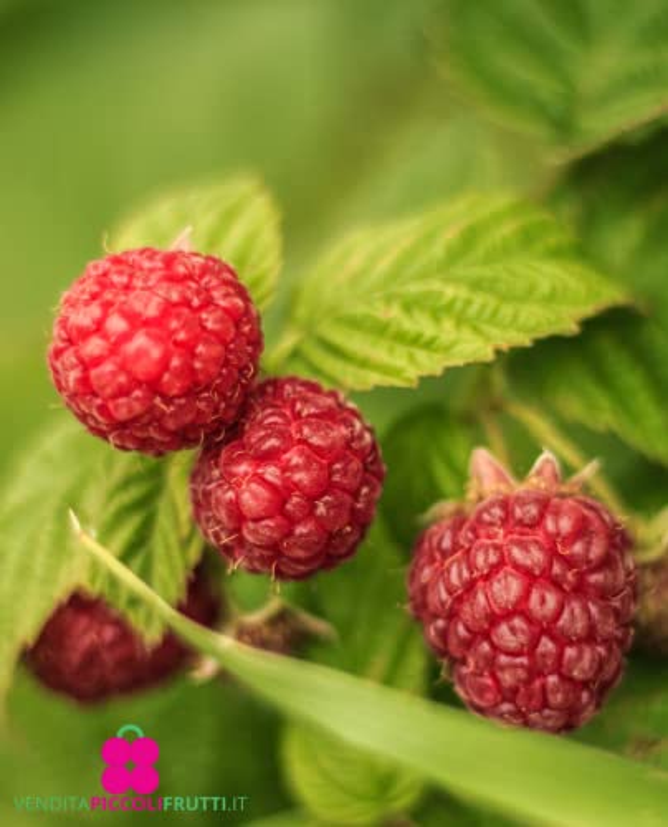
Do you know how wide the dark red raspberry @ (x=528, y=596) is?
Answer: 18 millimeters
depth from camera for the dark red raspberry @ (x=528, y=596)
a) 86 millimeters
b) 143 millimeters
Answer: b) 143 millimeters
